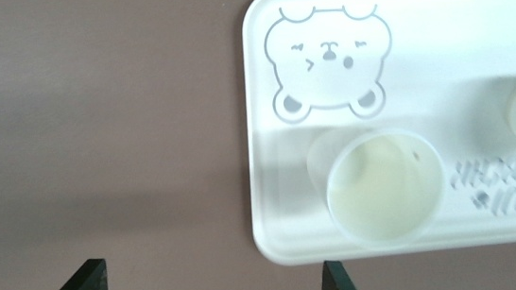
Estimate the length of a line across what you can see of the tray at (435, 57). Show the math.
Actual size ≈ 22.2 cm
Edges: (248, 126), (505, 117)
Size in the image = √((505 - 248)² + (126 - 117)²) = 257 px
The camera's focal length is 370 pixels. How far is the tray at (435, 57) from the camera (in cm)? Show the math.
Depth = focal length · actual size / size in the image = 370 · 22.2 / 257 = 32.0 cm
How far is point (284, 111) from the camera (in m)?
0.293
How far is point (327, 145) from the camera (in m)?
0.290
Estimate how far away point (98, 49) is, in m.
0.274
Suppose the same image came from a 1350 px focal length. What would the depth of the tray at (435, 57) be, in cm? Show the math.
Depth = focal length · actual size / size in the image = 1350 · 22.2 / 257 = 116.6 cm
